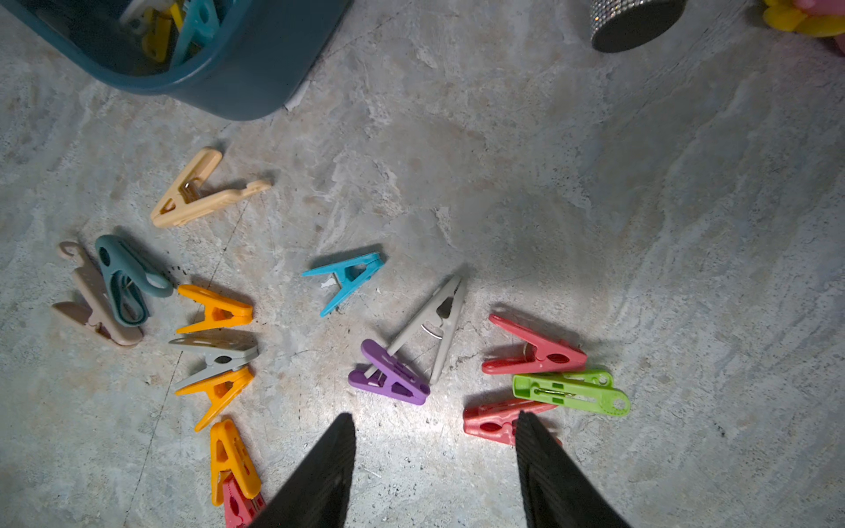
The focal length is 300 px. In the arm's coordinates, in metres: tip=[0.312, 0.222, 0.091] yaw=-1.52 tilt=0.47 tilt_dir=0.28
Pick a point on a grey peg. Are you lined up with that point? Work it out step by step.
Grey peg: at (434, 319)
Spot straight below the gripper: (442, 356)
Offset right in the image ≈ -0.005 m
Offset up in the image ≈ 0.019 m
Image right, in the arm's axes = (cos(yaw), sin(yaw)) = (cos(-1.52), sin(-1.52)) = (0.051, -0.999)
Image up, in the arm's axes = (-sin(yaw), cos(yaw)) = (0.999, 0.051)
Move = offset right × image right + offset up × image up = -0.005 × (0.051, -0.999) + 0.019 × (0.999, 0.051) = (0.019, 0.006) m
Goal = tip + move = (0.312, 0.222) + (0.019, 0.006) = (0.331, 0.228) m
Length of the move = √(0.019² + 0.006²) = 0.01992 m
Lined up (within 0.02 m)? 0.01992 < 0.02, so yes
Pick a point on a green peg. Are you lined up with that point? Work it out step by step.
Green peg: at (571, 390)
Spot straight below the gripper: (442, 356)
Offset right in the image ≈ 0.068 m
Offset up in the image ≈ -0.012 m
Image right, in the arm's axes = (cos(yaw), sin(yaw)) = (cos(-1.52), sin(-1.52)) = (0.051, -0.999)
Image up, in the arm's axes = (-sin(yaw), cos(yaw)) = (0.999, 0.051)
Move = offset right × image right + offset up × image up = 0.068 × (0.051, -0.999) + (-0.012) × (0.999, 0.051) = (-0.009, -0.069) m
Goal = tip + move = (0.312, 0.222) + (-0.009, -0.069) = (0.303, 0.153) m
Length of the move = √((-0.009)² + (-0.069)²) = 0.070 m
Lined up (within 0.02 m)? 0.070 ≥ 0.02, so no
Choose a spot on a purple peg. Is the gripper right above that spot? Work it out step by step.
Purple peg: at (391, 377)
Spot straight below the gripper: (442, 356)
Offset right in the image ≈ -0.030 m
Offset up in the image ≈ -0.013 m
Image right, in the arm's axes = (cos(yaw), sin(yaw)) = (cos(-1.52), sin(-1.52)) = (0.051, -0.999)
Image up, in the arm's axes = (-sin(yaw), cos(yaw)) = (0.999, 0.051)
Move = offset right × image right + offset up × image up = -0.030 × (0.051, -0.999) + (-0.013) × (0.999, 0.051) = (-0.015, 0.029) m
Goal = tip + move = (0.312, 0.222) + (-0.015, 0.029) = (0.297, 0.251) m
Length of the move = √((-0.015)² + 0.029²) = 0.033 m
Lined up (within 0.02 m)? 0.033 ≥ 0.02, so no
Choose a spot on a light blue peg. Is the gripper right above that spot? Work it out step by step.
Light blue peg: at (347, 279)
Spot straight below the gripper: (442, 356)
Offset right in the image ≈ -0.057 m
Offset up in the image ≈ 0.039 m
Image right, in the arm's axes = (cos(yaw), sin(yaw)) = (cos(-1.52), sin(-1.52)) = (0.051, -0.999)
Image up, in the arm's axes = (-sin(yaw), cos(yaw)) = (0.999, 0.051)
Move = offset right × image right + offset up × image up = -0.057 × (0.051, -0.999) + 0.039 × (0.999, 0.051) = (0.036, 0.059) m
Goal = tip + move = (0.312, 0.222) + (0.036, 0.059) = (0.348, 0.281) m
Length of the move = √(0.036² + 0.059²) = 0.069 m
Lined up (within 0.02 m)? 0.069 ≥ 0.02, so no
